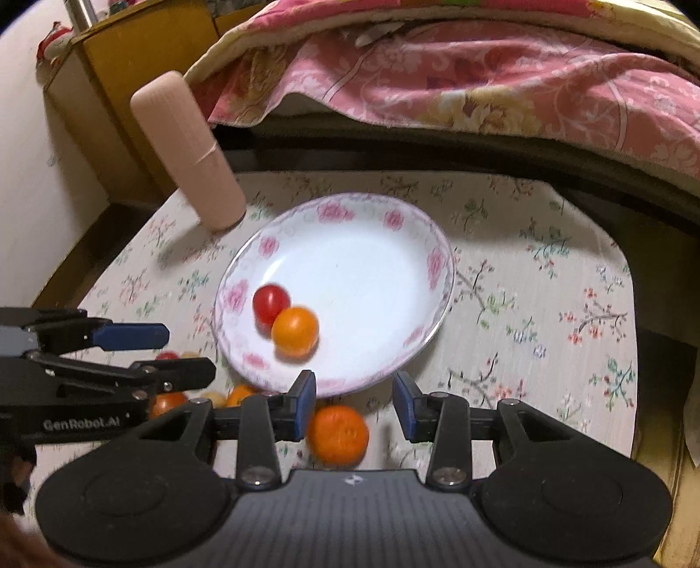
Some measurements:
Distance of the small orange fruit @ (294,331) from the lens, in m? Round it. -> 0.21
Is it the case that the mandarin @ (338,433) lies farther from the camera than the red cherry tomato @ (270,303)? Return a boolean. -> False
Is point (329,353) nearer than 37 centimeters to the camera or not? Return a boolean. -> True
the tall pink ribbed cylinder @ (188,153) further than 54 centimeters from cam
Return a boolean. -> False
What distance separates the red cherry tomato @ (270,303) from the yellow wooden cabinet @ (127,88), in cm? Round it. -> 69
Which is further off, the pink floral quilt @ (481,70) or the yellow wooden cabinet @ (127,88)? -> yellow wooden cabinet
